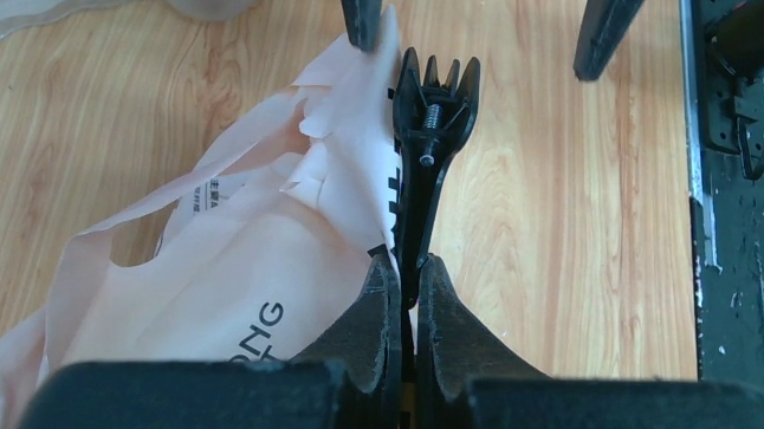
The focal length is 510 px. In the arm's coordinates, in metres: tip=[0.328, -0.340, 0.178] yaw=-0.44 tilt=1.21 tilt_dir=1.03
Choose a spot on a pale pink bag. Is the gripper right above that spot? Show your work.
Pale pink bag: at (250, 279)
Spot straight below the gripper: (335, 316)
Error right in the image ≈ -0.045 m
Error up in the image ≈ -0.003 m
Image right, in the arm's axes = (cos(yaw), sin(yaw)) = (cos(-0.44), sin(-0.44)) = (0.905, -0.426)
Image up, in the arm's axes = (-sin(yaw), cos(yaw)) = (0.426, 0.905)
Move = error right × image right + error up × image up = -0.045 × (0.905, -0.426) + (-0.003) × (0.426, 0.905) = (-0.042, 0.016) m
Goal = tip + move = (0.328, -0.340) + (-0.042, 0.016) = (0.286, -0.324) m
Distance to move = √((-0.042)² + 0.016²) = 0.045 m
Lined up (within 0.02 m)? 0.045 ≥ 0.02, so no
